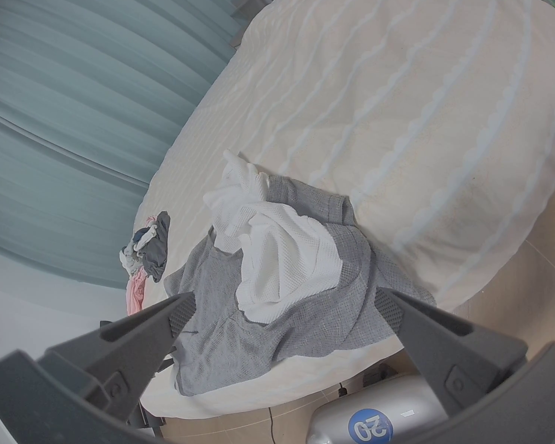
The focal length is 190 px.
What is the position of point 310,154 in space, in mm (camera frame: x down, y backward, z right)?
(-110, -301, 54)

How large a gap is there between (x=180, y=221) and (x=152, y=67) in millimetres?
1266

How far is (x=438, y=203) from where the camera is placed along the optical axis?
0.547 ft

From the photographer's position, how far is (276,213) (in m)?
0.267

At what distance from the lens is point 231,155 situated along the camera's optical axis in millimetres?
398

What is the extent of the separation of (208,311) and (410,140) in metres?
0.458

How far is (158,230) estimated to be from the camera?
2.312ft

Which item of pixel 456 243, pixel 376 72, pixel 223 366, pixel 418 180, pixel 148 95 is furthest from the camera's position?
pixel 148 95

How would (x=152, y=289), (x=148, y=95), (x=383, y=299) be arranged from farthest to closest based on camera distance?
1. (x=148, y=95)
2. (x=152, y=289)
3. (x=383, y=299)

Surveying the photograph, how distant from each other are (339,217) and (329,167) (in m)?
0.082

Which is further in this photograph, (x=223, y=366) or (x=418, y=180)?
(x=223, y=366)

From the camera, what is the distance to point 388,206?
0.669 ft

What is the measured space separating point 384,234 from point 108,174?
6.248ft

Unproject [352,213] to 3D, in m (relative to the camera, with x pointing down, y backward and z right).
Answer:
(-0.009, -0.233, 0.095)

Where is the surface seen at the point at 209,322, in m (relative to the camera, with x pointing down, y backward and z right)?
(0.212, -0.374, -0.142)

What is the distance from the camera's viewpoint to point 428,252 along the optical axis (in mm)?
170

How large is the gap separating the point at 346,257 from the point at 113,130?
5.788 feet

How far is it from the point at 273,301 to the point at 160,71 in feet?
5.380

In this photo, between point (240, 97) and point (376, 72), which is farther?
point (240, 97)

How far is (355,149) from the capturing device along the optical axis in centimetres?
24.2

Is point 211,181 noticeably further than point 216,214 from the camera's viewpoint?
Yes

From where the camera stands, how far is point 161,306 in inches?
2.86

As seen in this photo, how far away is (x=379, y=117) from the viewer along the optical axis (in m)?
0.220
